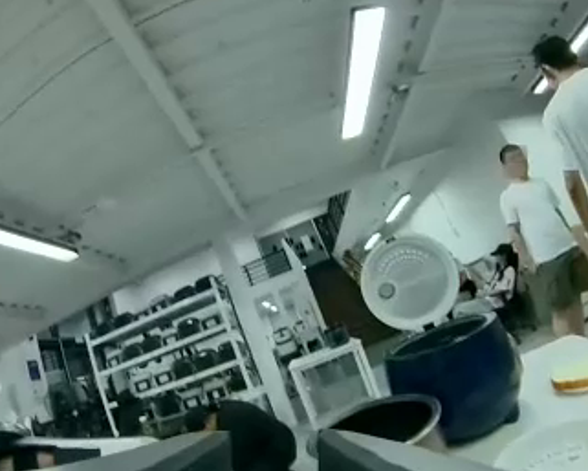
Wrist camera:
Prompt: Check which of pixel [195, 400] and pixel [438, 182] is farther from the camera.
Response: Pixel [438, 182]

Prompt: For this image, determine the depth of the cooker located at [455, 369]. Give it in feet.
Response: 1.4 ft

Prompt: Please report the distance between the lens and pixel [383, 422]. Give it in feet.
Response: 1.5 ft

